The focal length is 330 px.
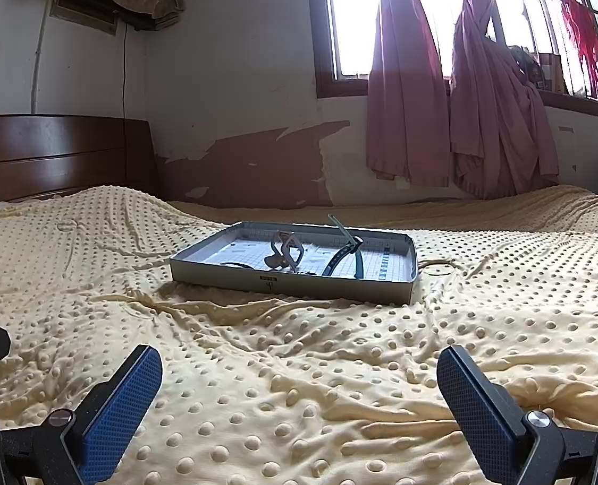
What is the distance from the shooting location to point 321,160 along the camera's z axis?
1392mm

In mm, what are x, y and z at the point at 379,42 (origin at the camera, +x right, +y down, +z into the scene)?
(346, -862, 1182)

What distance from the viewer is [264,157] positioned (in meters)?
1.446

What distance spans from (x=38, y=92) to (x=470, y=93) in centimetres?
170.3

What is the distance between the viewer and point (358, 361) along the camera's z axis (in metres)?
0.262

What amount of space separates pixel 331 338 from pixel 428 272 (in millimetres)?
243

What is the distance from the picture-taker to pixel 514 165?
1156mm

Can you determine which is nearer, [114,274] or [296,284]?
[296,284]

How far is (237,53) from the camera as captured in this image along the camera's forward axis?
1348 millimetres

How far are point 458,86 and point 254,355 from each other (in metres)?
1.338

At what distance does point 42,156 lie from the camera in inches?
32.89

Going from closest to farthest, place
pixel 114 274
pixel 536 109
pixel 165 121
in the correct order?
pixel 114 274 < pixel 536 109 < pixel 165 121

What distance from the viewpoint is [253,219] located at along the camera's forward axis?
1264mm

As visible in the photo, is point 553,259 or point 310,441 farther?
point 553,259

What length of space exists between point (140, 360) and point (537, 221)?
3.813ft

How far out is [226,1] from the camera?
50.70 inches

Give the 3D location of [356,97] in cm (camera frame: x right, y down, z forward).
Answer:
(24.9, -62.6, 129.6)

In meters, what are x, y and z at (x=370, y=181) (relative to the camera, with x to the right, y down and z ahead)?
(0.306, -0.263, 1.361)

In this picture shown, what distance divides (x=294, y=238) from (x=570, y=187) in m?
1.251

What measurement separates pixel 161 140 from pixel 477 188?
1.514 meters

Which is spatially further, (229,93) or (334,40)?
(229,93)

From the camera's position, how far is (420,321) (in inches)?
12.08

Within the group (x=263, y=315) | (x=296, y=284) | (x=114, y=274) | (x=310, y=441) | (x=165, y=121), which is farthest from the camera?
(x=165, y=121)
